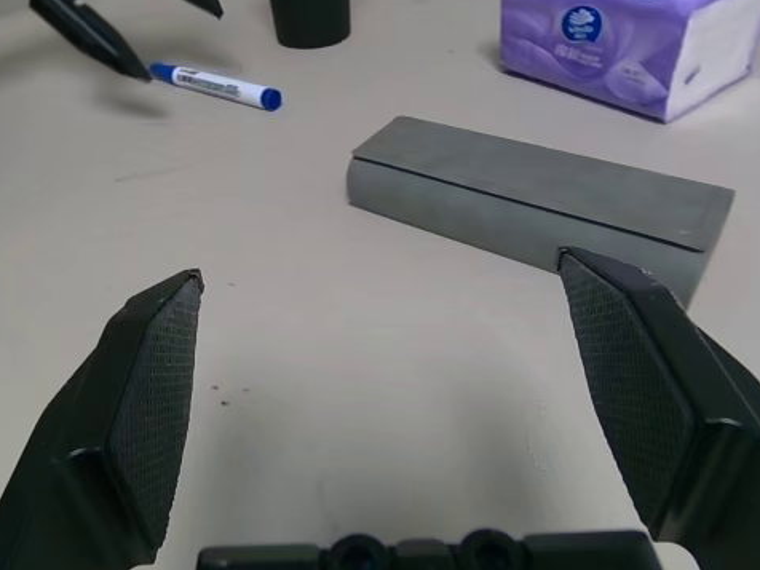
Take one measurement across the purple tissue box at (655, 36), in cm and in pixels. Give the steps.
Real size: about 14.5 cm
Edge pixels: (502, 15), (754, 50)
Apparent size = sqrt((754 - 502)^2 + (50 - 15)^2) = 254 px
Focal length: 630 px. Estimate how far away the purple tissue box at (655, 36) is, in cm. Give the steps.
Depth = focal length * real size / apparent size = 630 * 14.5 / 254 = 36.0 cm
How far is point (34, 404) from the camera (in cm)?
22.3
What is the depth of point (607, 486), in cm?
17.3
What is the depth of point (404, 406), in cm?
20.5
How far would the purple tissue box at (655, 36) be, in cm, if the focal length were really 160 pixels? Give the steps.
Depth = focal length * real size / apparent size = 160 * 14.5 / 254 = 9.1 cm
